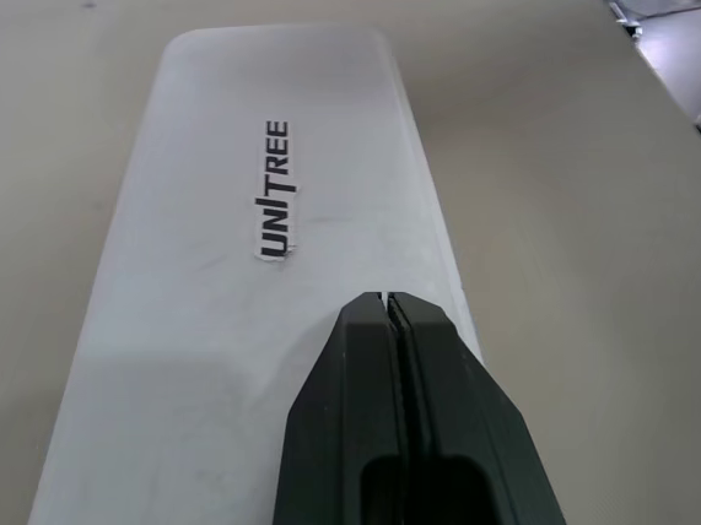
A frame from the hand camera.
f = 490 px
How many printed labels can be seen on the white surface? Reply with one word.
One
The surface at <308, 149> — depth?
13.4 centimetres
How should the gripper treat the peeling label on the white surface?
Avoid scraping or catching its edges
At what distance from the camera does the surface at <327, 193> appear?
12.5 centimetres
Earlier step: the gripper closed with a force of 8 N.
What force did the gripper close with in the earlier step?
8 N
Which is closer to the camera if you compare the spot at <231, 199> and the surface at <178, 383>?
the surface at <178, 383>
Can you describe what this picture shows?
A dark gripper is held over a long white object with rounded corners and a worn UNITREE label, set against a plain beige surface.
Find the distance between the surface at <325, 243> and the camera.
11.6 centimetres
